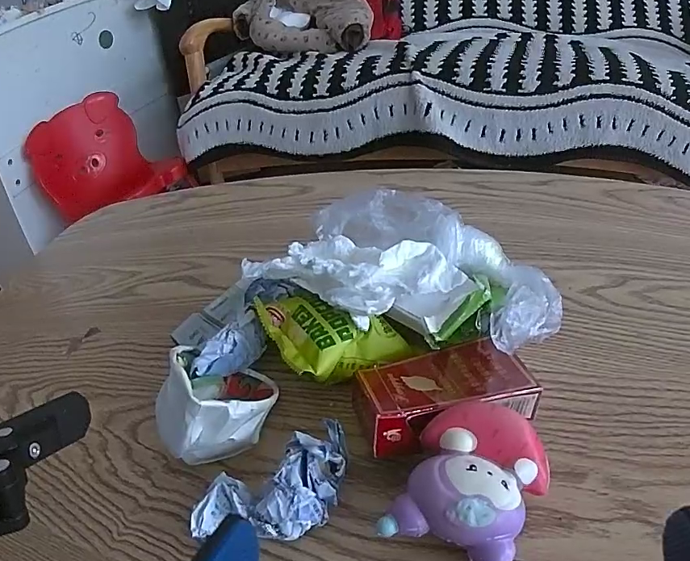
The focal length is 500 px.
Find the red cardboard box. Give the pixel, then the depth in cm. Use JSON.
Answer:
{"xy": [444, 388], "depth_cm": 24.5}

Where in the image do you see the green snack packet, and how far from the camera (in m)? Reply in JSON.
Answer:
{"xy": [331, 340], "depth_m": 0.270}

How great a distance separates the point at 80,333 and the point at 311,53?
936 millimetres

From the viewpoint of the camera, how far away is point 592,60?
0.860 m

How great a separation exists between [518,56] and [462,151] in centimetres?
24.3

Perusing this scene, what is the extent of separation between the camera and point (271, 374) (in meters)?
0.326

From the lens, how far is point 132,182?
1259 millimetres

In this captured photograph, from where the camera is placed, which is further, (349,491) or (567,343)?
(567,343)

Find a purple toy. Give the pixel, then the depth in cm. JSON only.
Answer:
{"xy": [472, 489], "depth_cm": 18.8}

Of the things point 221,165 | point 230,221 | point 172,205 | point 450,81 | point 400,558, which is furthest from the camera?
point 221,165

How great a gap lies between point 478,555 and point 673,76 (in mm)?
988

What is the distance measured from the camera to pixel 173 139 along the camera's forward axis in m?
1.747

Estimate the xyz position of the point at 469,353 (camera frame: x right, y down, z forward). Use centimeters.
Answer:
(7.0, 4.1, 27.3)

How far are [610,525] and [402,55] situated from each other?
1.013 meters

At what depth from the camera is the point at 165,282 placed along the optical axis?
464 millimetres

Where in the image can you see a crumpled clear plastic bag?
(390,214)

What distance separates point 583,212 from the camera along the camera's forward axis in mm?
425

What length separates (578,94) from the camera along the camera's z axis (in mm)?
830

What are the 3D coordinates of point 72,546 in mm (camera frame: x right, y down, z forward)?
(-183, 149, 246)

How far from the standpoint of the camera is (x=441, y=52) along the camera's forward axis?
0.987 meters

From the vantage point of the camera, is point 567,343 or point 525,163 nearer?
point 567,343
